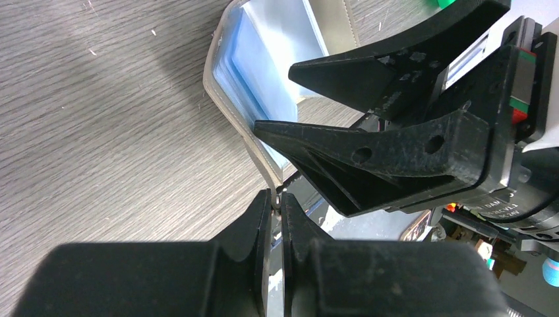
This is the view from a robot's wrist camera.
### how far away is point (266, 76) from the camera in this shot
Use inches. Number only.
8

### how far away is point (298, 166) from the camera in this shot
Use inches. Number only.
7

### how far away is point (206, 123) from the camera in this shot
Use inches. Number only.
8

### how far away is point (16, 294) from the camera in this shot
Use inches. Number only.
6

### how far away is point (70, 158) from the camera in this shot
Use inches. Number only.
6

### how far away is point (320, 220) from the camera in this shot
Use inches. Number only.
15

